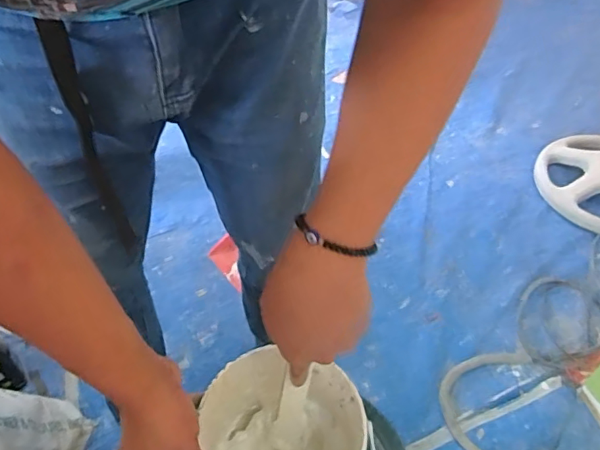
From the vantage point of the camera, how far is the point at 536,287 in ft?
4.050

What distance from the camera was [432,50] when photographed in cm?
30.9

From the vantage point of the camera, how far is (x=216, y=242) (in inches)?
51.94

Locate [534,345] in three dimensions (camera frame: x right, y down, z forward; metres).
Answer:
(0.519, 0.267, 1.120)

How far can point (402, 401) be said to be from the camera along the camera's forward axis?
108.9 cm

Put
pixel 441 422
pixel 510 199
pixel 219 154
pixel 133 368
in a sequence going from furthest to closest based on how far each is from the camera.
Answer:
pixel 510 199 > pixel 441 422 > pixel 219 154 > pixel 133 368

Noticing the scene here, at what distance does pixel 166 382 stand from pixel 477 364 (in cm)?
86.0

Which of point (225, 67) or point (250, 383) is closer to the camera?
point (225, 67)

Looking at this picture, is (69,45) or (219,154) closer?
(69,45)

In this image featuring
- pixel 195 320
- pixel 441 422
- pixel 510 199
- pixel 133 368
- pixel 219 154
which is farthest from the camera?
pixel 510 199

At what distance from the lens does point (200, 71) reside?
18.85 inches

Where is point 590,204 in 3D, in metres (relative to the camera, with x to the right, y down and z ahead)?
(0.814, -0.057, 1.410)

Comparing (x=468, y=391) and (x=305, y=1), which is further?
(x=468, y=391)

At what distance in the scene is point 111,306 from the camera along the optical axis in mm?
403

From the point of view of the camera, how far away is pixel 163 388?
423 mm

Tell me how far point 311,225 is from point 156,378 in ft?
0.620

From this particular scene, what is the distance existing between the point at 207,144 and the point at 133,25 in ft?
0.494

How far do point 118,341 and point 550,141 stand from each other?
1560 mm

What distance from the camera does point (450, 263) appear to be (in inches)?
52.22

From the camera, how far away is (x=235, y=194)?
0.600m

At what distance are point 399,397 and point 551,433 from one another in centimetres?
30.0

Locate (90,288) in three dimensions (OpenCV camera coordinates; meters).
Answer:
(-0.154, 0.047, 0.384)

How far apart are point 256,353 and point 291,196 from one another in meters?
0.177
